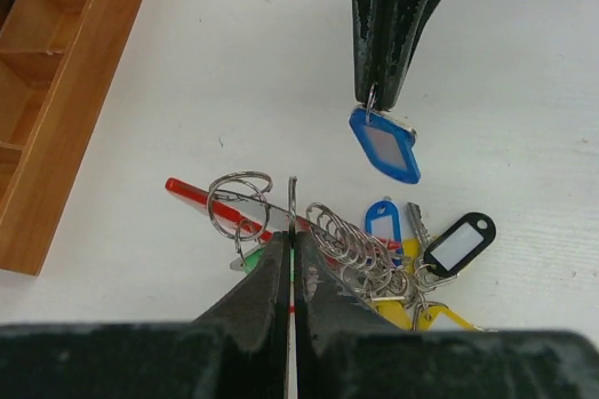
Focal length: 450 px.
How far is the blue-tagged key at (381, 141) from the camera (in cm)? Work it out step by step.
Physical span ≈ 2.9 cm
Edge pixels: (349, 122), (417, 164)
Span in pixels = √((417 - 349)² + (164 - 122)²) = 80 px
Distance from the camera = focal length · physical span / span in pixels = 450 · 2.9 / 80 = 16.3 cm
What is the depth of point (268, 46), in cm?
35.6
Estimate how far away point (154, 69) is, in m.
0.381
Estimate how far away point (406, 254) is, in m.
0.265
